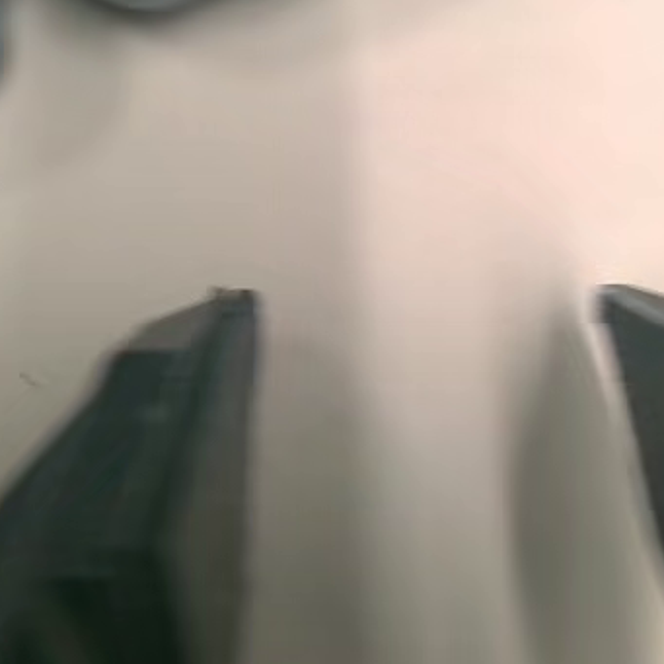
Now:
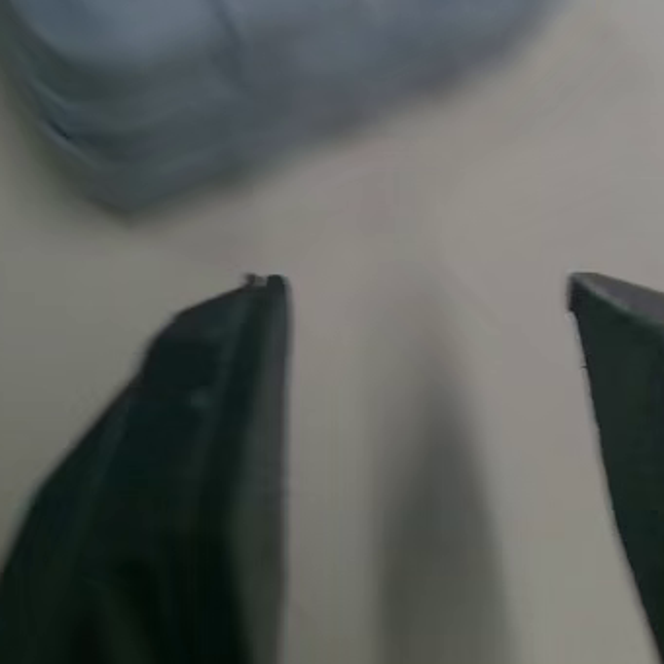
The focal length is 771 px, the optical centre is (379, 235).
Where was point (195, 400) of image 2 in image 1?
on the gripper
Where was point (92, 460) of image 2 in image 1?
on the gripper
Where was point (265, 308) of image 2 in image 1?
on the gripper
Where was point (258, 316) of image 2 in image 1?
on the gripper
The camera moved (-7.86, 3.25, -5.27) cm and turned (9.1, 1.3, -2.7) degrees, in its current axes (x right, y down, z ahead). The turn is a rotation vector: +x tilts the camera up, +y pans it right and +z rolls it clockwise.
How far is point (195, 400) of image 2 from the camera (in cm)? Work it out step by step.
Same point in image 1: it moves with the camera, so can't triangulate
Depth ≈ 6.6 cm
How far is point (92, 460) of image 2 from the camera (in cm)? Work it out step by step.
Same point in image 1: it moves with the camera, so can't triangulate
Depth ≈ 6.5 cm
